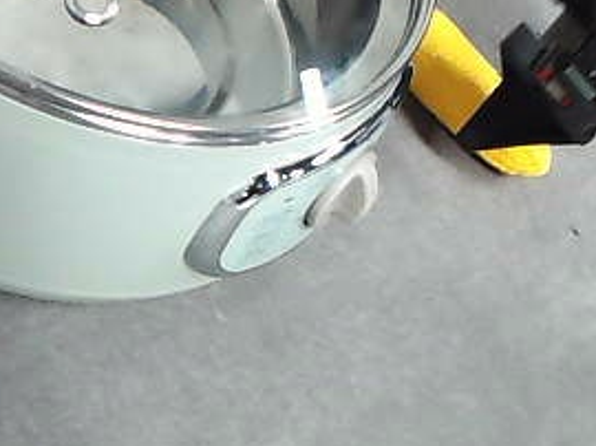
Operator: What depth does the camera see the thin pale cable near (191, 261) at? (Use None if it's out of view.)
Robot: None
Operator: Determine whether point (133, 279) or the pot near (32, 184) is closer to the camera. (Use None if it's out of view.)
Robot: the pot near (32, 184)
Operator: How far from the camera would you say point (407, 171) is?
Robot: 53.7 cm
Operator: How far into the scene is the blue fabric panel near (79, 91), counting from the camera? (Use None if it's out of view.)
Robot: None
